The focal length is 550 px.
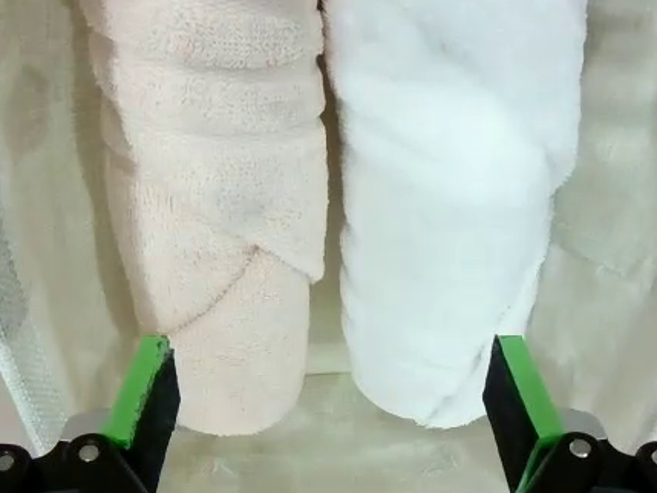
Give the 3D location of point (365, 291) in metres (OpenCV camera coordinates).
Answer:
(0.013, 0.017, 0.204)

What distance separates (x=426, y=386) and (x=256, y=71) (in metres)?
0.14

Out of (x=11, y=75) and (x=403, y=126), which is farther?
(x=403, y=126)

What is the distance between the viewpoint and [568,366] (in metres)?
0.24

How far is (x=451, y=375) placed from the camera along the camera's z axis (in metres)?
0.22

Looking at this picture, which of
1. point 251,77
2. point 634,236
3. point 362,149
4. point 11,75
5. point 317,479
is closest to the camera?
point 11,75

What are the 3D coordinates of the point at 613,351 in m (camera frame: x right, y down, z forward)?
(0.120, 0.046, 0.213)

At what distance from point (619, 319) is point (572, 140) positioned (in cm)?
9.0

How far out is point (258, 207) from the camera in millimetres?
170

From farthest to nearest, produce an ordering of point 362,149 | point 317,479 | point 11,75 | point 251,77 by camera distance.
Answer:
1. point 317,479
2. point 362,149
3. point 251,77
4. point 11,75

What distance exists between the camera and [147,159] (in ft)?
0.52

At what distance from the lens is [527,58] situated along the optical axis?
13.9cm

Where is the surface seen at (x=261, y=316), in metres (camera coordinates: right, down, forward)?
(-0.024, 0.025, 0.196)

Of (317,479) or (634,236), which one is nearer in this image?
(634,236)

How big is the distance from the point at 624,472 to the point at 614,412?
0.14 meters

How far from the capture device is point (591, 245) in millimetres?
226

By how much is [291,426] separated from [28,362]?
6.84 inches

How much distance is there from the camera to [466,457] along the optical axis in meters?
0.27

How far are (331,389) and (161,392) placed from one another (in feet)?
0.62

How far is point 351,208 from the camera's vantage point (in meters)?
0.18

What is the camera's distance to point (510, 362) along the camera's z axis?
0.13 metres
